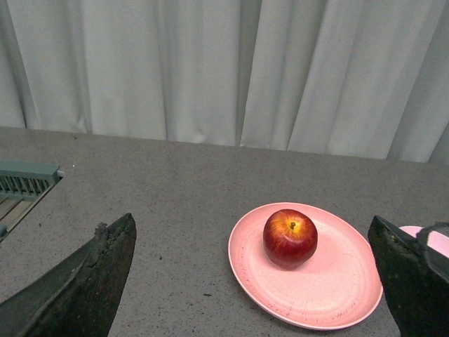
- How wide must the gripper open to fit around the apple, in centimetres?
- I'd say 7.7 centimeters.
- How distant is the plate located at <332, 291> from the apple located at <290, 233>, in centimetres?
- Looks like 10.3 centimeters.
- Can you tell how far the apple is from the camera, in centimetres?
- 39.3 centimeters.
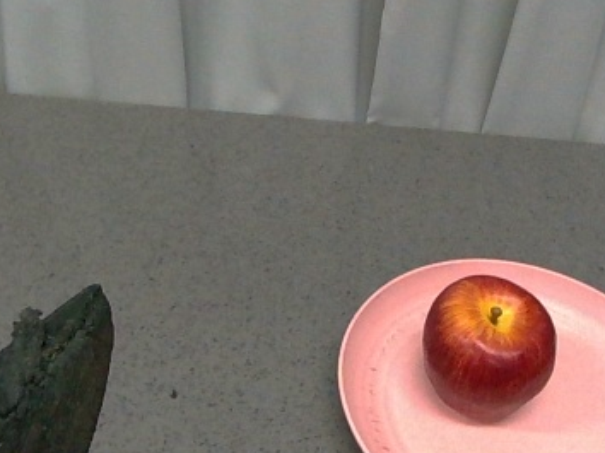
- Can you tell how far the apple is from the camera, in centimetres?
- 39.4 centimeters.
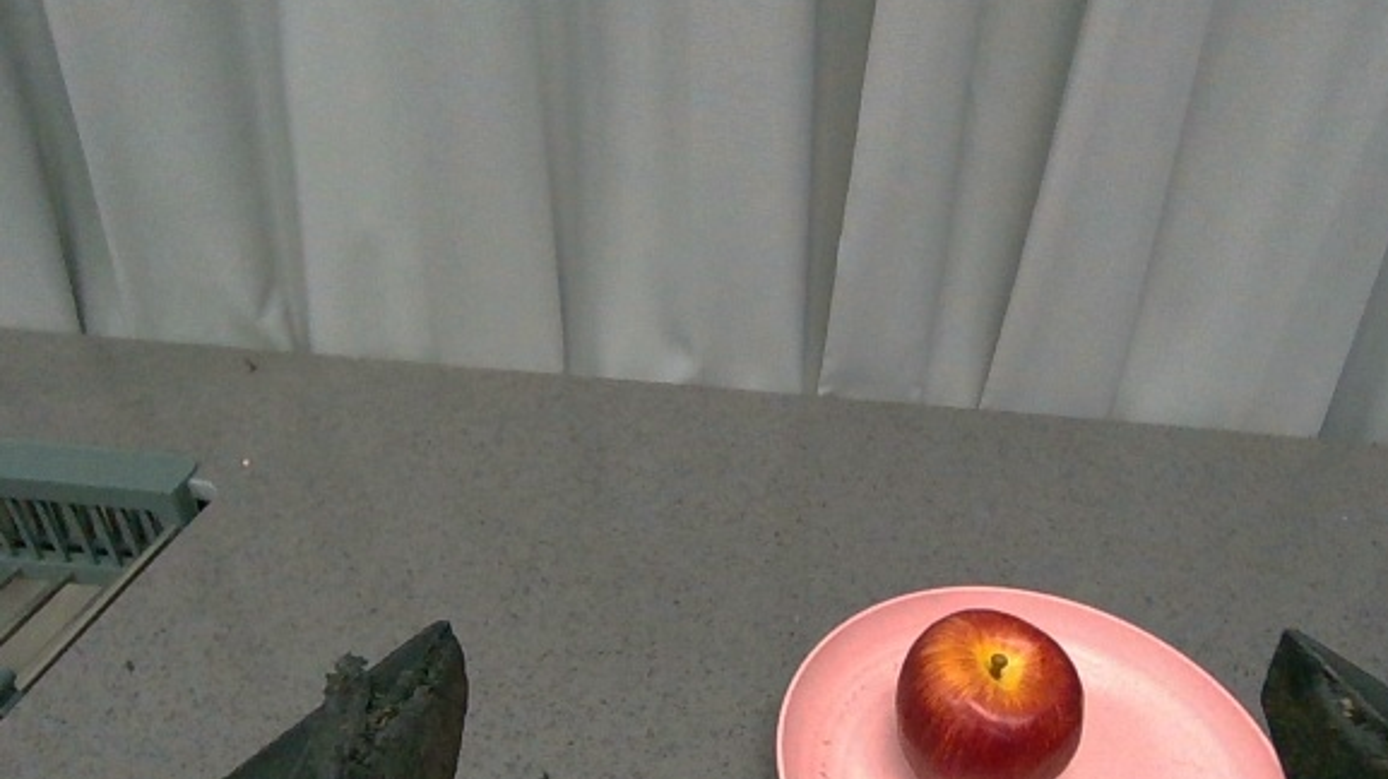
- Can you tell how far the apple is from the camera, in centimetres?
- 39.2 centimeters.
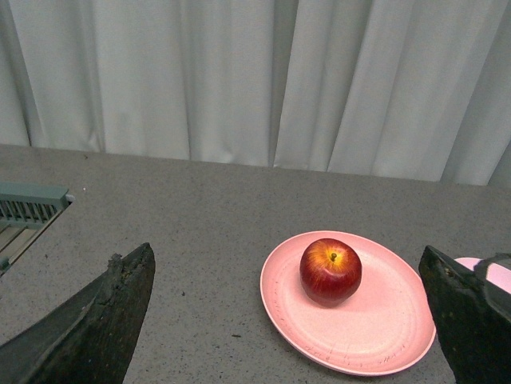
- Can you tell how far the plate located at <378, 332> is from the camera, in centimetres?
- 39.5 centimeters.
